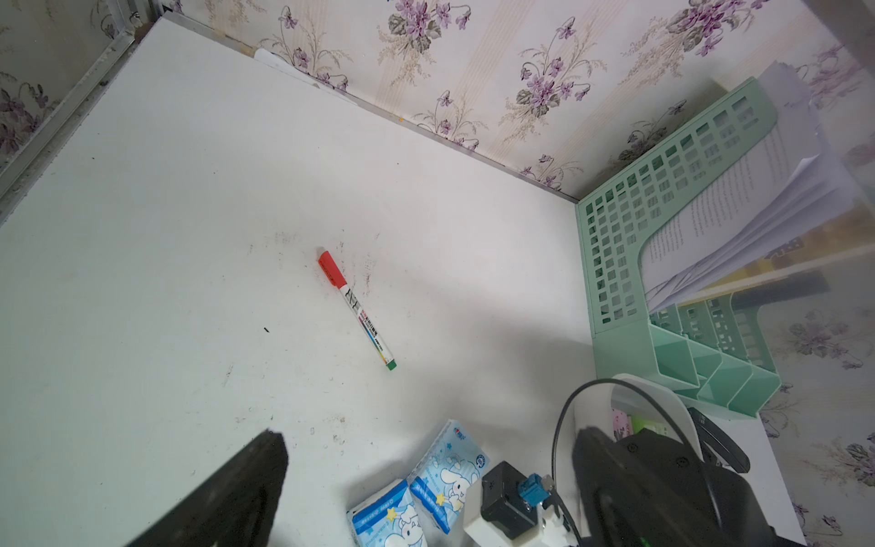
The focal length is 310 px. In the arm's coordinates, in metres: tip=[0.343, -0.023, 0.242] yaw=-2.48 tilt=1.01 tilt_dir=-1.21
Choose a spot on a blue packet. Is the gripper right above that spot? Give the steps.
Blue packet: at (451, 466)
Going straight down, the gripper lands at: (324, 439)
Gap right in the picture: about 0.117 m
Gap up in the picture: about -0.023 m
Picture right, in the arm's axes = (cos(yaw), sin(yaw)) = (cos(-2.48), sin(-2.48)) = (-0.789, -0.614)
Picture up, in the arm's axes = (-sin(yaw), cos(yaw)) = (0.614, -0.789)
Move = gap right * picture right + gap up * picture up = 0.117 * (-0.789, -0.614) + (-0.023) * (0.614, -0.789) = (-0.106, -0.054) m
New position = tip + move = (0.343, -0.023) + (-0.106, -0.054) = (0.237, -0.077) m
Length of the move = sqrt((-0.106)^2 + (-0.054)^2) = 0.119 m
Lined up (within 0.02 m)? 0.119 >= 0.02, so no
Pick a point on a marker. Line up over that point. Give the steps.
Marker: at (326, 260)
Going straight down, the gripper lands at: (324, 439)
Gap right in the picture: about -0.024 m
Gap up in the picture: about 0.164 m
Picture right, in the arm's axes = (cos(yaw), sin(yaw)) = (cos(-2.48), sin(-2.48)) = (-0.789, -0.614)
Picture up, in the arm's axes = (-sin(yaw), cos(yaw)) = (0.614, -0.789)
Move = gap right * picture right + gap up * picture up = -0.024 * (-0.789, -0.614) + 0.164 * (0.614, -0.789) = (0.120, -0.115) m
New position = tip + move = (0.343, -0.023) + (0.120, -0.115) = (0.463, -0.138) m
Length of the move = sqrt(0.120^2 + (-0.115)^2) = 0.166 m
Already lined up (within 0.02 m)? 0.166 >= 0.02, so no
